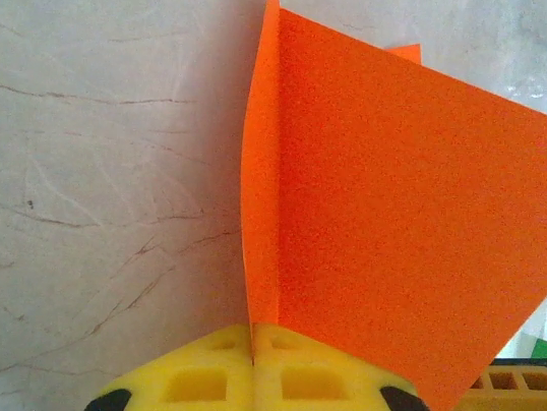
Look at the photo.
The depth of the plane at pixel 387,203 is 4.2 inches.
Measured from the camera, point 505,229 is 4.2 inches away.
The z-distance from the camera to point 72,230 is 2.9 inches.
Measured from the camera, the farther of point 42,406 and point 512,165 is point 512,165.
Looking through the camera, point 244,368 is about 2.8 inches away.
The camera is separated from point 238,98 by 3.8 inches.
Along the camera's viewing axis, point 311,73 is 4.0 inches out.
The distance of the plane at pixel 387,203 from point 42,406 is about 3.6 inches.
